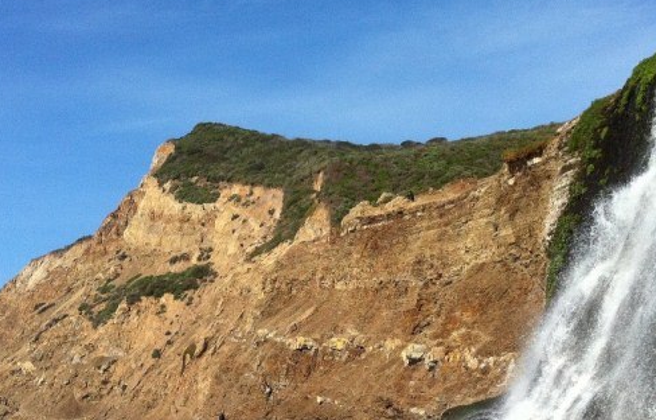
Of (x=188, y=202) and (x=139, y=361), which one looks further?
(x=188, y=202)

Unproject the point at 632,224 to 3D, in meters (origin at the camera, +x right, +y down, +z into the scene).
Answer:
(8.03, 0.37, 21.40)

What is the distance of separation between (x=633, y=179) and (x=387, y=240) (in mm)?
12529

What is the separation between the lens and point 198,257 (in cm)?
5630

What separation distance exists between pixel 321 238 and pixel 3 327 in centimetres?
4090

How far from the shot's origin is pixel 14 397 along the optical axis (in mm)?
53468

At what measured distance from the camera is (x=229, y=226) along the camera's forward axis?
55.7 m

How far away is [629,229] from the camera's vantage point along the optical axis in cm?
2140

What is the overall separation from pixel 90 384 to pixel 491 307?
29.7 meters

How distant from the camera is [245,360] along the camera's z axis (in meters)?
36.4

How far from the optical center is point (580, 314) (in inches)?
832

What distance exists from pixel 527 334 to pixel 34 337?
4451cm

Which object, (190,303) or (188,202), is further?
(188,202)

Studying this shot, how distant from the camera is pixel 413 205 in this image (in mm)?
33811

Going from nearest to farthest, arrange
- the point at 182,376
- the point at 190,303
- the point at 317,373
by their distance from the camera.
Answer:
1. the point at 317,373
2. the point at 182,376
3. the point at 190,303

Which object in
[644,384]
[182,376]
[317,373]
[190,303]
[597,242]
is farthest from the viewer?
[190,303]

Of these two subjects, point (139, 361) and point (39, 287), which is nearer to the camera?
point (139, 361)

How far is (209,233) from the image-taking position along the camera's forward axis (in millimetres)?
57861

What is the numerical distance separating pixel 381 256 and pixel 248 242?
66.8 ft

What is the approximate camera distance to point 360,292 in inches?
1304

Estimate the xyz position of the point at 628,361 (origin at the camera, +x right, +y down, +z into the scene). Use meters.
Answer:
(6.41, 3.23, 17.31)

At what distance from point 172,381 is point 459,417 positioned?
76.9 ft

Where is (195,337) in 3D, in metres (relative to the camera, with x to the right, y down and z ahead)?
(-7.03, 6.75, 43.29)
